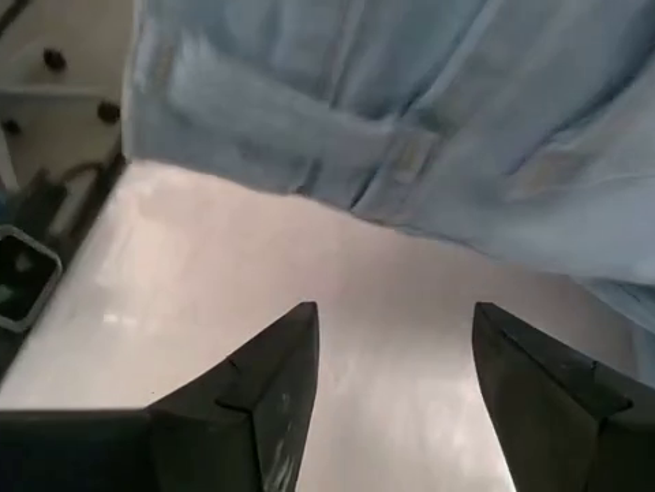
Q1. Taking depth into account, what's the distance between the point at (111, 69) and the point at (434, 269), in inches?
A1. They're about 66.3 in apart.

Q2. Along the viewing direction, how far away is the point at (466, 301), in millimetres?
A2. The point at (466, 301) sits about 241 mm away.

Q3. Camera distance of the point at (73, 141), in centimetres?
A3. About 148.2 cm.

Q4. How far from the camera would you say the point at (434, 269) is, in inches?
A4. Depth: 9.9 in.

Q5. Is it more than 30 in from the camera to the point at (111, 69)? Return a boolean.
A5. true

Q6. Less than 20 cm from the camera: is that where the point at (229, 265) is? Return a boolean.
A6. false

